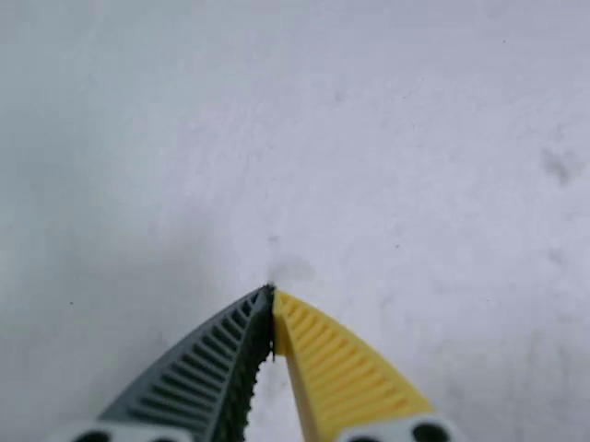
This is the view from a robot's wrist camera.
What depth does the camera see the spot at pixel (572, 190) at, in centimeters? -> Maybe 20.7 centimetres.
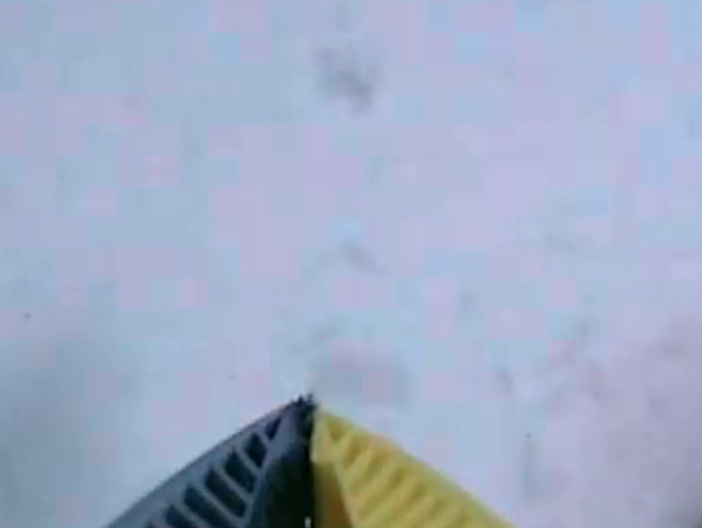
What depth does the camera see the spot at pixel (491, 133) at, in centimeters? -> Maybe 22.7 centimetres.
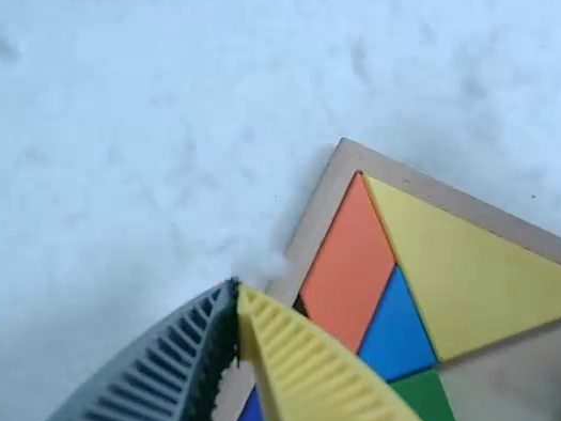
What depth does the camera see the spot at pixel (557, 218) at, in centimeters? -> Maybe 18.3 centimetres.
